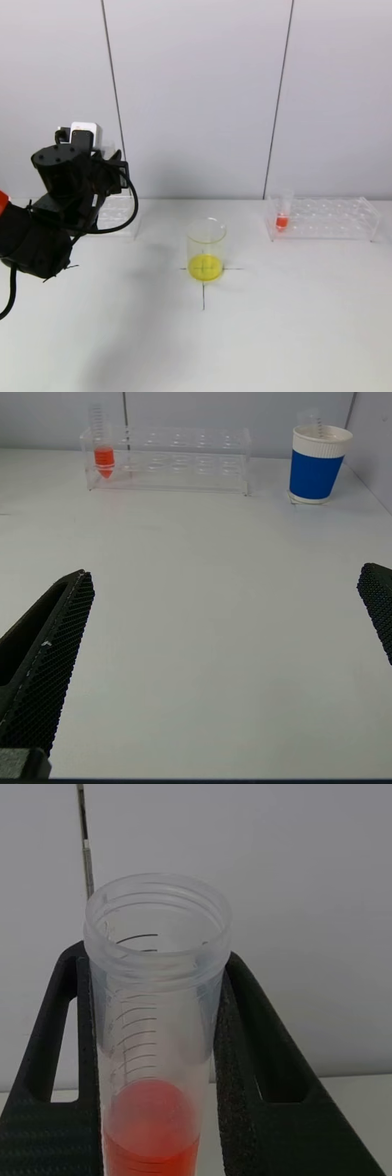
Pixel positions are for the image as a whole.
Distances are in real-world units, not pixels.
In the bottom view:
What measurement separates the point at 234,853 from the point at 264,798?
0.112ft

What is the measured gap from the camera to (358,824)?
29.6cm

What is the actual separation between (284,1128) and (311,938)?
275 millimetres

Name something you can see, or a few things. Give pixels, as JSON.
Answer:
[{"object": "upright test tube", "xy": [155, 1003]}]

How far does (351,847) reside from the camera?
0.996 ft

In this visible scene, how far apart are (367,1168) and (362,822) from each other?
26.5 centimetres

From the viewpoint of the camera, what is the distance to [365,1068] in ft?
1.429

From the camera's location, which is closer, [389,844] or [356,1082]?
[389,844]

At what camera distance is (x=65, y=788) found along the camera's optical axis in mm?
250

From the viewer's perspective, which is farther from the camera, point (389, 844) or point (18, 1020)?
point (18, 1020)

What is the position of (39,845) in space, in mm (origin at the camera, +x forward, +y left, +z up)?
(266, 92, 79)

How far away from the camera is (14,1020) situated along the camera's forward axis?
1.110ft

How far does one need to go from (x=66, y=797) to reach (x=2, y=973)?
0.130 meters

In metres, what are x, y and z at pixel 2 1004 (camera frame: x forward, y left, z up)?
(0.329, 0.142, -0.019)

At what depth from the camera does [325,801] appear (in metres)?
0.283

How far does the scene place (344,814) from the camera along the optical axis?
291 millimetres

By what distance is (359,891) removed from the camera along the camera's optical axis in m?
0.323

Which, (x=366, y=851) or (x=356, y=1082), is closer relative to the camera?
(x=366, y=851)
